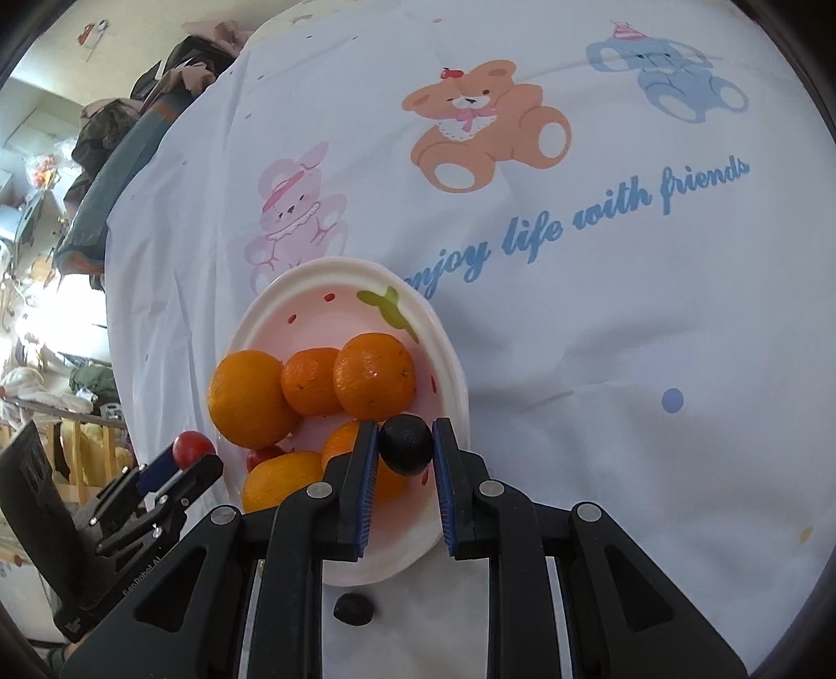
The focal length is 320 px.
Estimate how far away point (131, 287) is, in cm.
33.6
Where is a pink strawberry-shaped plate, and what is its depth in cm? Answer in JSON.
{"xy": [450, 366], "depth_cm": 13.9}
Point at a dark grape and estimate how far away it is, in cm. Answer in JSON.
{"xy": [406, 444], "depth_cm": 11.1}
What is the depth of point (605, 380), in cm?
11.8
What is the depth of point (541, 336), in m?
0.137
